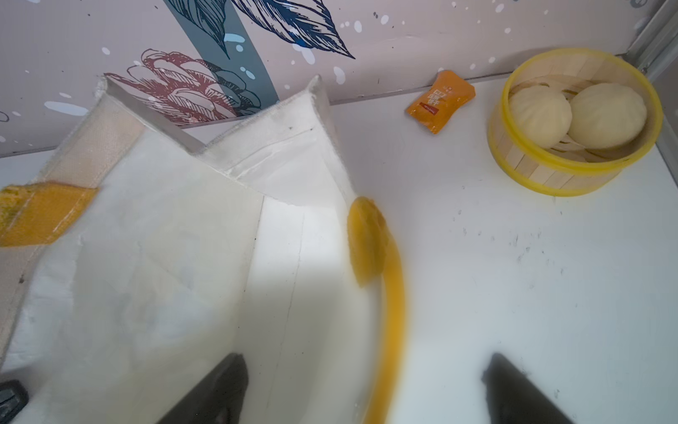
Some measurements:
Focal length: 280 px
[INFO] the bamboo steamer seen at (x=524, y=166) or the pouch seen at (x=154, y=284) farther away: The bamboo steamer
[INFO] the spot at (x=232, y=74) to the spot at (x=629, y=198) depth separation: 6.8 inches
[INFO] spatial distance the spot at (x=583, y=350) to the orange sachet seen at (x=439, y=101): 13.1 inches
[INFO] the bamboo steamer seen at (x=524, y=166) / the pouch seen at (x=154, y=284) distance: 16.1 inches
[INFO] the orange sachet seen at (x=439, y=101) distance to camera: 16.0 inches
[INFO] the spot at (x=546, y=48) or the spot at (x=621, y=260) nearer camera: The spot at (x=621, y=260)
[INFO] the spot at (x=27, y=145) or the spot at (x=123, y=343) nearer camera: The spot at (x=123, y=343)
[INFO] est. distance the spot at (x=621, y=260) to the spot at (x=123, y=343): 19.6 inches
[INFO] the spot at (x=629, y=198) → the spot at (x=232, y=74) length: 23.3 inches
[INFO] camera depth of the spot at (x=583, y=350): 10.9 inches
